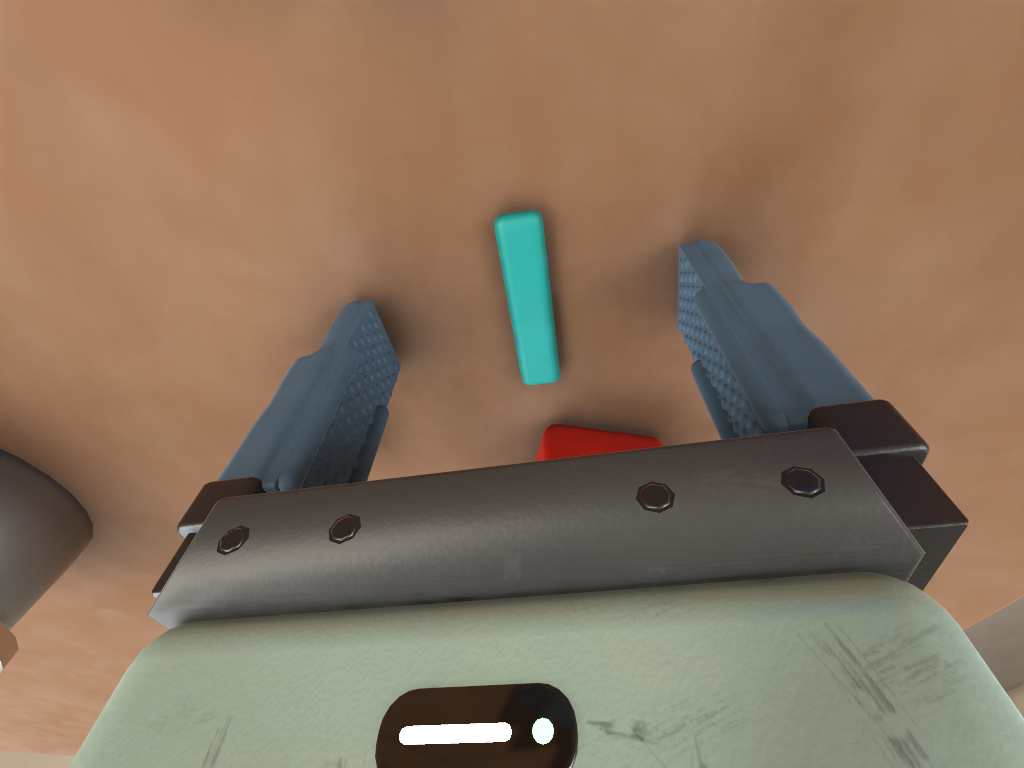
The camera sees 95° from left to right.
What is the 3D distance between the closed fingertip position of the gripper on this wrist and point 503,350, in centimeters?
2.0

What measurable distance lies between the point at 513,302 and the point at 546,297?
0.010m

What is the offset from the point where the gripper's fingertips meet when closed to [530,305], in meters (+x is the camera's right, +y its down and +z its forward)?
(0.001, -0.001, -0.005)

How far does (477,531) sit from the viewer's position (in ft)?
0.203

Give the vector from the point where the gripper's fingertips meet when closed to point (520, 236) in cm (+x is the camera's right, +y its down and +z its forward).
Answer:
(-0.2, -1.8, -1.9)

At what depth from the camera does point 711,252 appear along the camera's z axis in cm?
12.7

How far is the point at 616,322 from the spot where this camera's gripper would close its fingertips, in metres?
0.031

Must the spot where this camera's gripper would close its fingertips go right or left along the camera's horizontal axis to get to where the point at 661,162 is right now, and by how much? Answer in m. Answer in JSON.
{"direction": "right", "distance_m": 0.036}

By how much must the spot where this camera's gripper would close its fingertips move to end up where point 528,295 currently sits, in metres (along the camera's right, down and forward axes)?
(0.001, -0.004, -0.007)

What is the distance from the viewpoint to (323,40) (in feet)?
0.362

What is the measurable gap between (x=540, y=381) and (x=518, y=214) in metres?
0.059

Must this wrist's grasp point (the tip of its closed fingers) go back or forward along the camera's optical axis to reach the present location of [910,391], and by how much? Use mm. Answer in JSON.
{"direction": "forward", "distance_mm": 21}

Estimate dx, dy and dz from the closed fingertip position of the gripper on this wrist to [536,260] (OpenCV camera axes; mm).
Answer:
(3, -13, -14)

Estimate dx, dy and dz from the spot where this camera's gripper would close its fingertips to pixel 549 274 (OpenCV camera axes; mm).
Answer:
(7, -11, -5)

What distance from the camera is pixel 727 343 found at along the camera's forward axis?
99 mm

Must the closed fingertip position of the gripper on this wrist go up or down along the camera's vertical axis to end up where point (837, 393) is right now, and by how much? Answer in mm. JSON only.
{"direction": "down", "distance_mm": 25}

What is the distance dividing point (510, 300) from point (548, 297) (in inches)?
0.47

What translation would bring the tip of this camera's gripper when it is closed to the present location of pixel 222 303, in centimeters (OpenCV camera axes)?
(-10.1, -0.3, 0.4)

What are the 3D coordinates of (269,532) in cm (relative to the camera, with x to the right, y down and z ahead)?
(-3.6, 2.2, 6.9)

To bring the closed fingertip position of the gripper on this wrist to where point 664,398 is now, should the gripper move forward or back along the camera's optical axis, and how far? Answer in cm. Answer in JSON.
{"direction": "forward", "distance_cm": 2.6}
